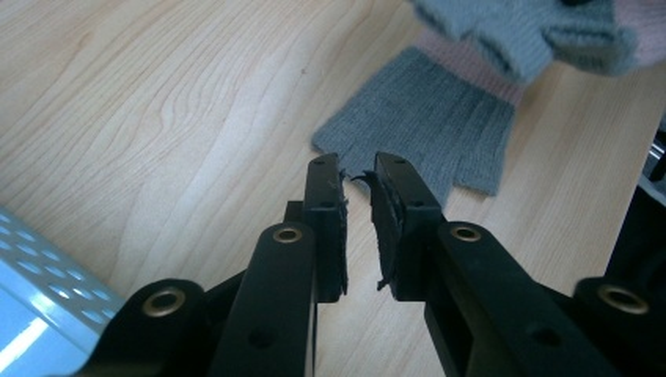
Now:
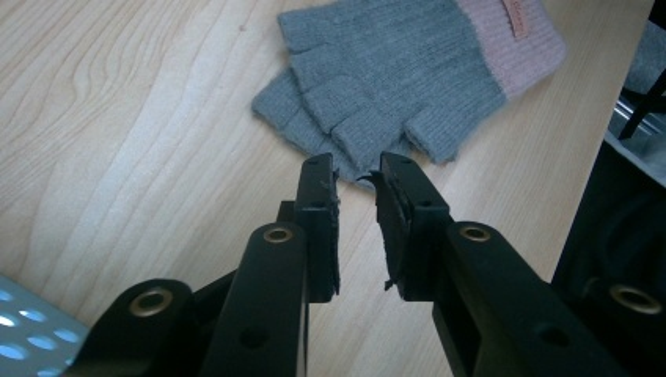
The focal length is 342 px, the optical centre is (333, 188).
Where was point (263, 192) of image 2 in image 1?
hidden
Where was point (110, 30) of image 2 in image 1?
[193, 71]
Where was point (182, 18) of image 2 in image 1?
[254, 61]
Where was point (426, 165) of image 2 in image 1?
[467, 200]
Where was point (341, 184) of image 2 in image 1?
hidden
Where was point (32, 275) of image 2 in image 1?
[118, 281]
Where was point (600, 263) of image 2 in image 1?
hidden
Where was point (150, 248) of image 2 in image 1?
[218, 263]
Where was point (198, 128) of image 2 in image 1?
[264, 157]
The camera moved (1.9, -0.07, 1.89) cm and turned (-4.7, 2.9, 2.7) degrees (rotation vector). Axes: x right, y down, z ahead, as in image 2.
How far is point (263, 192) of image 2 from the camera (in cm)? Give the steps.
Match in image 1: hidden, so can't triangulate
Estimated depth ≈ 18.1 cm
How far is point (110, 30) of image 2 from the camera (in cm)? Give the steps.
Match in image 1: (193, 71)
Lens distortion: small
Without the rotation = (193, 71) rotated by (4.7, -2.9, -2.7) degrees = (161, 43)
Disparity in x = 161 - 110 = 51 px
Pixels from centre = 161 - 333 = -172 px
Depth = (focal length × move right - pixels from centre × move ahead) / disparity = (342 × 1.9 - (-172) × 1.89) / 51 = (649.8 - (-325.08)) / 51 = 974.88 / 51 = 19.1 cm
